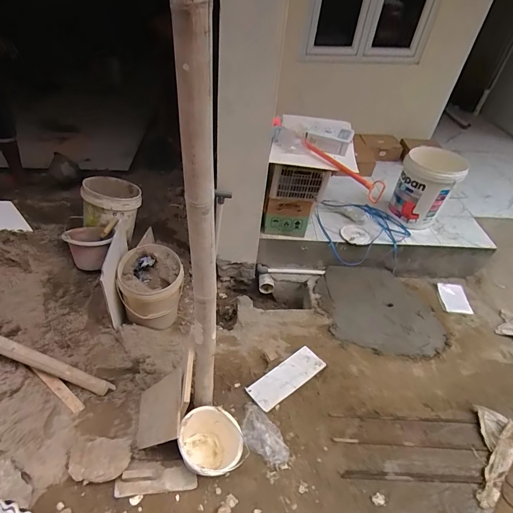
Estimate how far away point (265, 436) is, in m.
1.543
